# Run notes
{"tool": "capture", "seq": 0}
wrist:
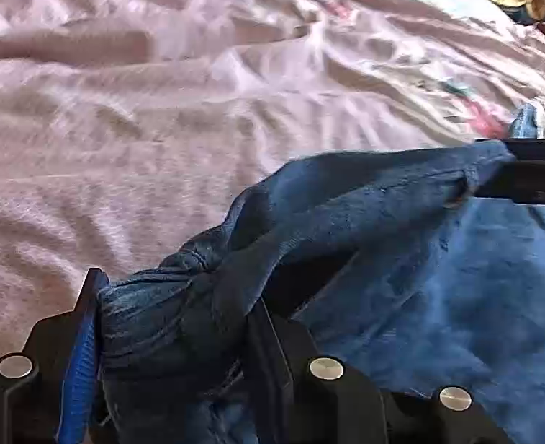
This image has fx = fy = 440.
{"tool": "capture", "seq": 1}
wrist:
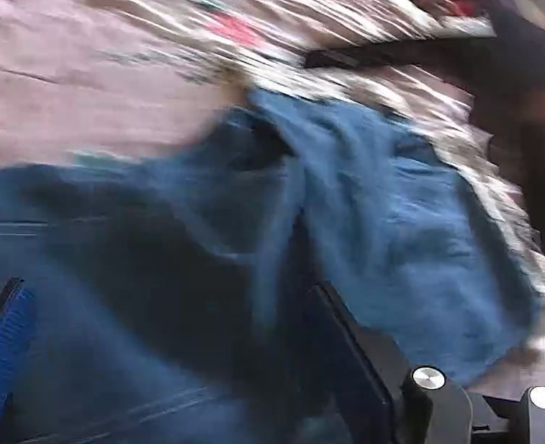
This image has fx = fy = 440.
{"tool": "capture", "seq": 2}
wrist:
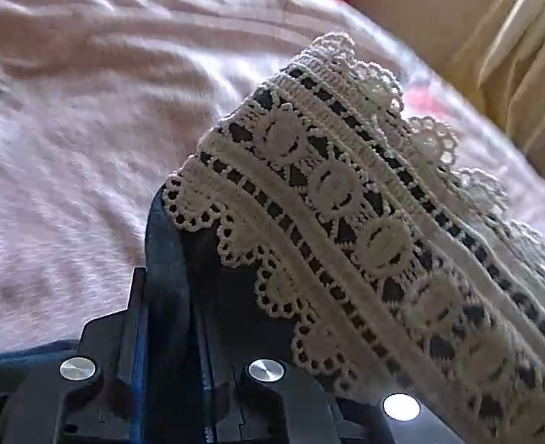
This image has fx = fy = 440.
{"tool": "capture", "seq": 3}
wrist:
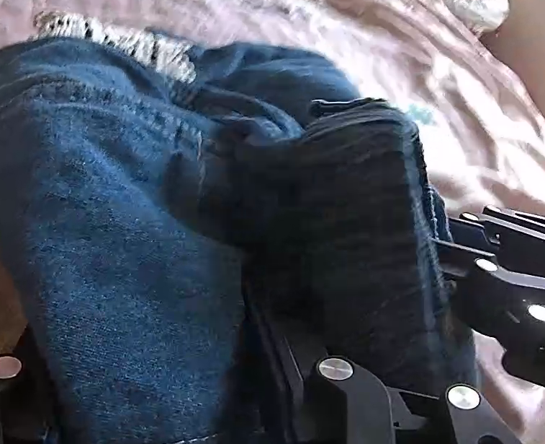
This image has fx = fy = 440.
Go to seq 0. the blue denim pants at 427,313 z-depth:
8.3 inches
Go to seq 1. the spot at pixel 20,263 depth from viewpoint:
6.6 inches
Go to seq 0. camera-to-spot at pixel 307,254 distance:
5.2 inches
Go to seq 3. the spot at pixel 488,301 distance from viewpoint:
4.6 inches
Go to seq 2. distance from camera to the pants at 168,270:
4.2 inches
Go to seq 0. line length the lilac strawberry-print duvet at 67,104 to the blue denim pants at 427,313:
9.7 inches
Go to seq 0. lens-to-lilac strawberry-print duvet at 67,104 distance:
10.0 inches
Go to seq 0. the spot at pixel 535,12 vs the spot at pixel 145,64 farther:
the spot at pixel 535,12
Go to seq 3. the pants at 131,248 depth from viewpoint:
3.7 inches
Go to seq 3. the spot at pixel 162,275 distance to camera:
3.7 inches
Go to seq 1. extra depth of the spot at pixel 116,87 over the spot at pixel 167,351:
4.9 inches
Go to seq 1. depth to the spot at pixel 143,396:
6.4 inches
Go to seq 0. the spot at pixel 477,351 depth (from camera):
8.3 inches
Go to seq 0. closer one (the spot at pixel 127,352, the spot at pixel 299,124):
the spot at pixel 127,352
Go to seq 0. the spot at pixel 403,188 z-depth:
6.0 inches
